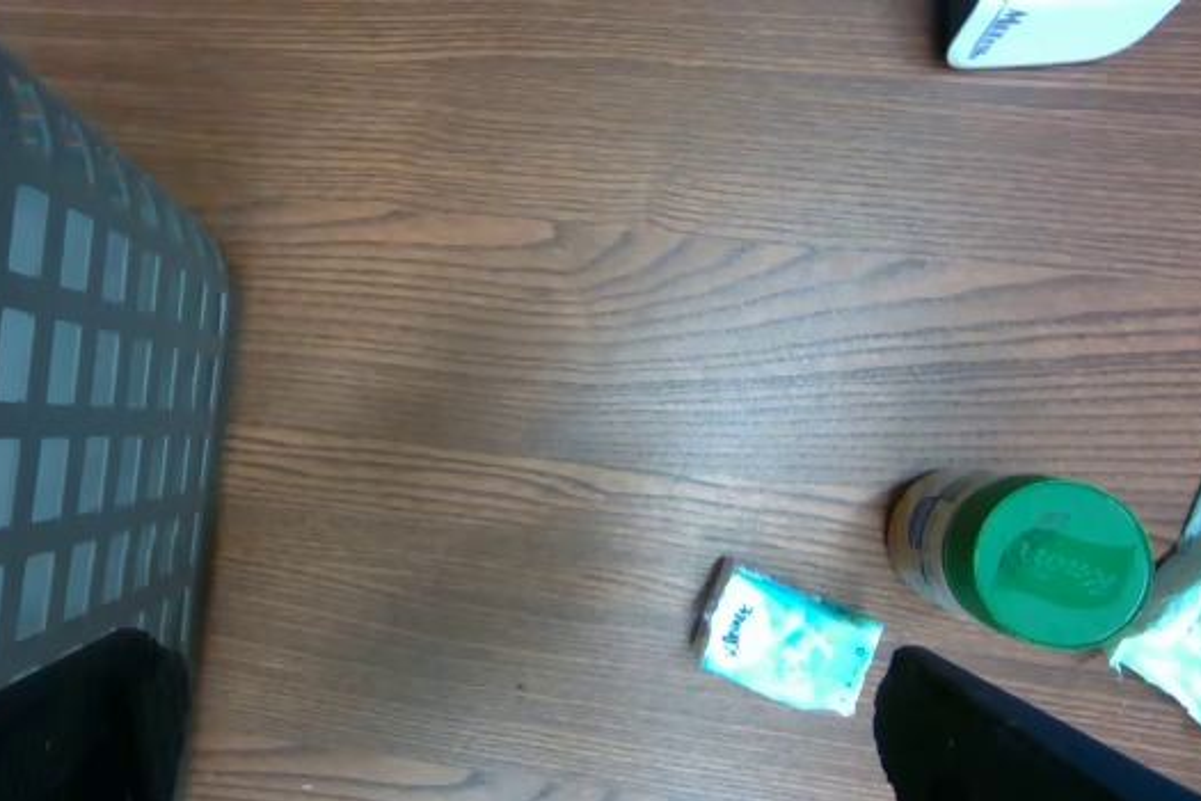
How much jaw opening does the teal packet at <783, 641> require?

About 2.0 in.

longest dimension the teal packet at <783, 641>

About 3.0 in.

